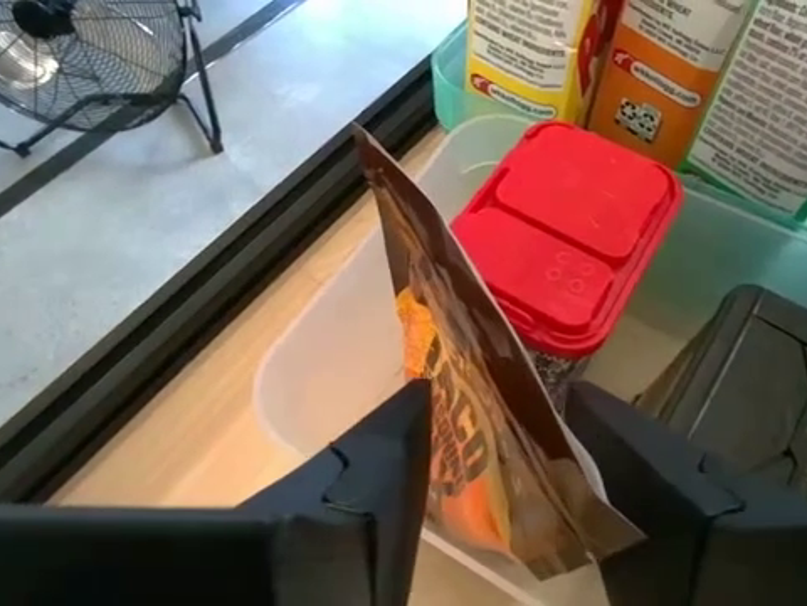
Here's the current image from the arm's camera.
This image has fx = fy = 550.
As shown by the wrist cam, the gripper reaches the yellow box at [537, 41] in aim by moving up.
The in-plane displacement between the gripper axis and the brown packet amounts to 0.1 centimetres right and 0.6 centimetres down.
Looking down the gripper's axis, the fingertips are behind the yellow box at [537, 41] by 9.1 centimetres.
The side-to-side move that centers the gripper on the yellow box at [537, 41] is 1.8 centimetres right.
